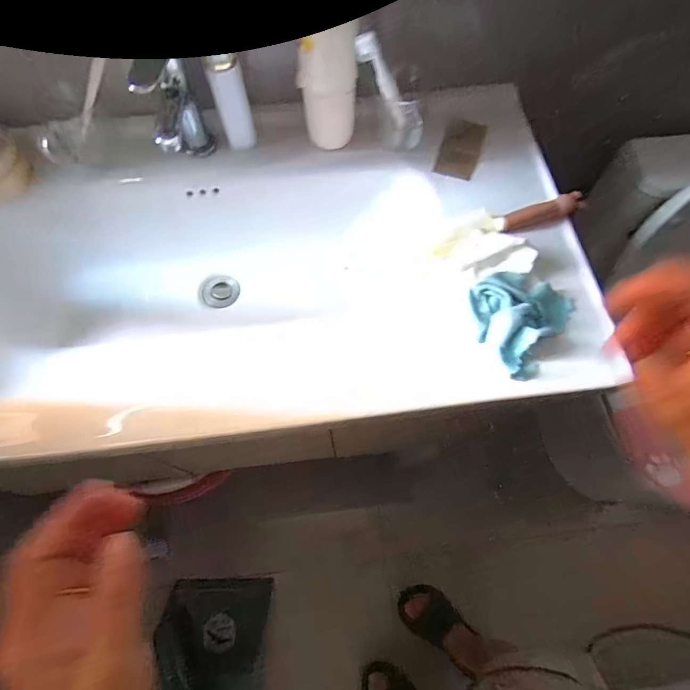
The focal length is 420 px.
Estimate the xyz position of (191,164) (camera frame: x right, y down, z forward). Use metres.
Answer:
(-0.227, -0.267, 0.623)

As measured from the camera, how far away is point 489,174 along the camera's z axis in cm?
60.4

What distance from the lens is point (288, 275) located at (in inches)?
26.96

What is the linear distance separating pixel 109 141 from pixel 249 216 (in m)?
0.233

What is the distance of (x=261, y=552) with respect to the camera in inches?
29.99

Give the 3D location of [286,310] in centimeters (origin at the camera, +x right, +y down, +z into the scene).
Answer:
(-9.6, -5.7, 69.6)

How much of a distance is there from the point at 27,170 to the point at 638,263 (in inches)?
40.58

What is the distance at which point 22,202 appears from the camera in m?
0.582

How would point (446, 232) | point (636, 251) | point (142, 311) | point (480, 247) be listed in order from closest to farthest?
point (480, 247) < point (446, 232) < point (142, 311) < point (636, 251)

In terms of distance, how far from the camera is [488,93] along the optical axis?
62.6 cm

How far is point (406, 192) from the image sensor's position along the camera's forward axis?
612 millimetres

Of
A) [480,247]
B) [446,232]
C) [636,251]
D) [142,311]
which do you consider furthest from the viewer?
[636,251]

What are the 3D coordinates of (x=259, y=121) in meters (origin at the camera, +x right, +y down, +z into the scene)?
(-0.123, -0.321, 0.606)

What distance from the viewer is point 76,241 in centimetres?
60.6

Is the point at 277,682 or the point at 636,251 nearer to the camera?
the point at 277,682

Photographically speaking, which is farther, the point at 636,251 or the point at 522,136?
the point at 636,251

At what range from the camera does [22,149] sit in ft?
1.881

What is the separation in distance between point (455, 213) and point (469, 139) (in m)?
0.137

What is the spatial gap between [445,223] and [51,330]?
591mm

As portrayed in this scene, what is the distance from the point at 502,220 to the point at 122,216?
1.754 feet

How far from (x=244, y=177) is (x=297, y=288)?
0.607ft

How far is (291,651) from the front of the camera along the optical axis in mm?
715
